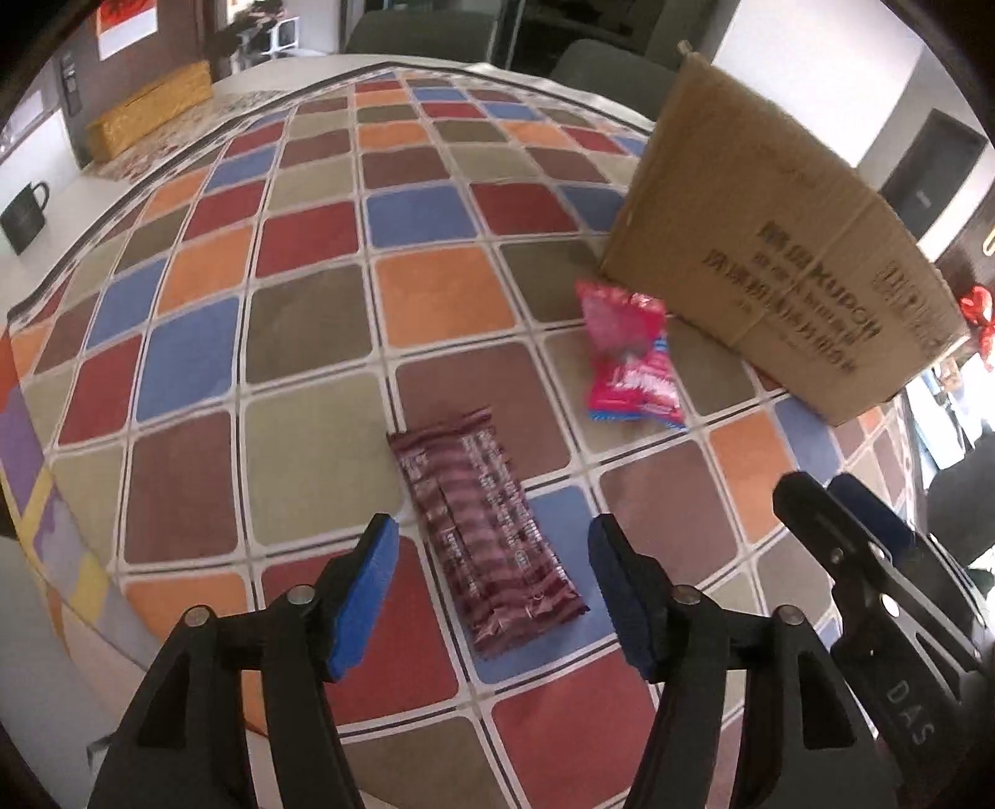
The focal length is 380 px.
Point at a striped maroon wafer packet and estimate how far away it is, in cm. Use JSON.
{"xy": [513, 591], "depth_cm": 13.3}
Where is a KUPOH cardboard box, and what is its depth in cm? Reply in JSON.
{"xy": [758, 237], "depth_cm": 14.3}
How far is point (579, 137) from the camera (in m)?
0.334
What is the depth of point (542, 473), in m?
0.162
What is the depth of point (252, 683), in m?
0.101
